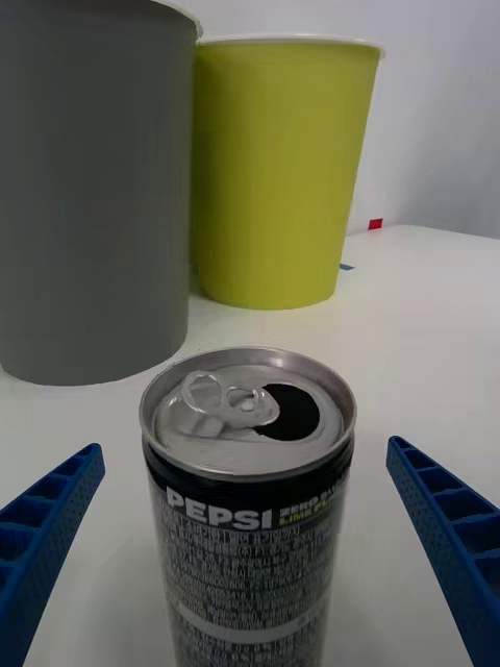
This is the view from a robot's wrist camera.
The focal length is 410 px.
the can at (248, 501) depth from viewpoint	81 millimetres
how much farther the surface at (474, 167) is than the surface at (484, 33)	114 millimetres
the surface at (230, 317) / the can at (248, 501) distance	325 millimetres
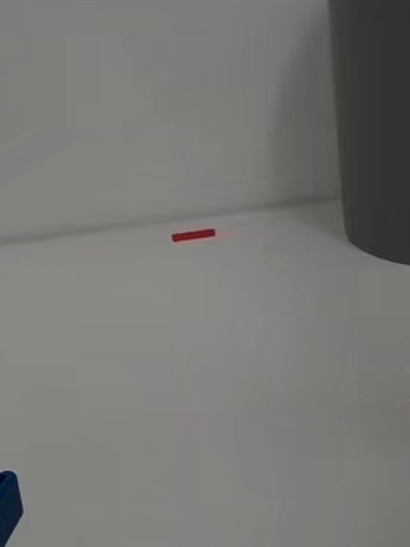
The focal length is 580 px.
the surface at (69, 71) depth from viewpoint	558 millimetres
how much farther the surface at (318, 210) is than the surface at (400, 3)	227 millimetres
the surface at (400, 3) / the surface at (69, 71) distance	304 millimetres
